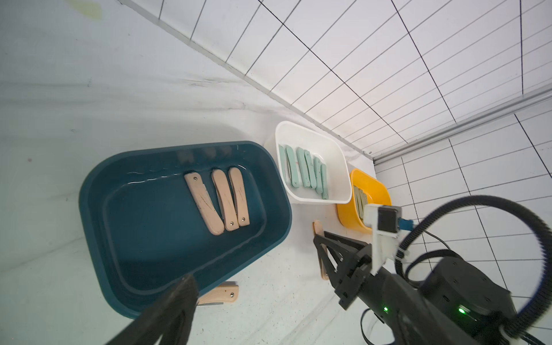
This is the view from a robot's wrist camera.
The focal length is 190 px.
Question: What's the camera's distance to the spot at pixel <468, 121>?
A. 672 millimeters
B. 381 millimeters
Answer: A. 672 millimeters

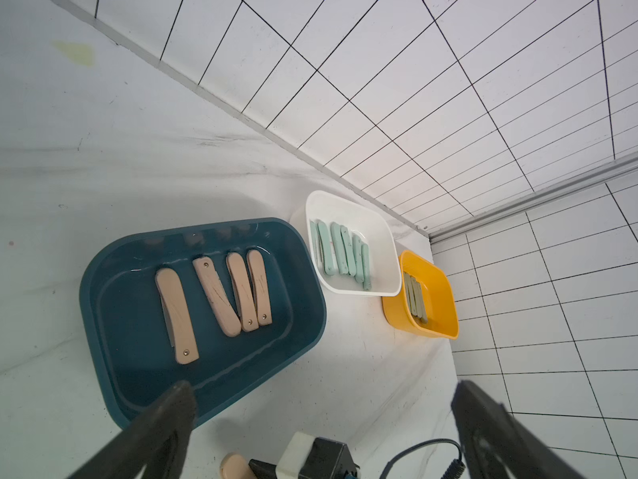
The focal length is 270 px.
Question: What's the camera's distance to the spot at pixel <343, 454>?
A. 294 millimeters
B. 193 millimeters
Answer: B. 193 millimeters

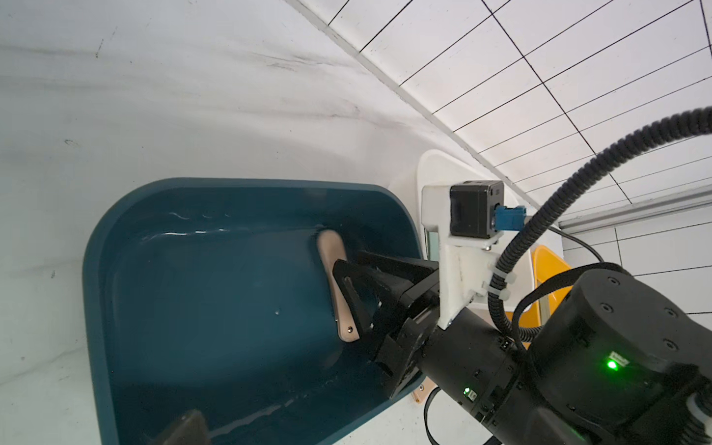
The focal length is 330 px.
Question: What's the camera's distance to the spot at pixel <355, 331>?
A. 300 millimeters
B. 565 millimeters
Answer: A. 300 millimeters

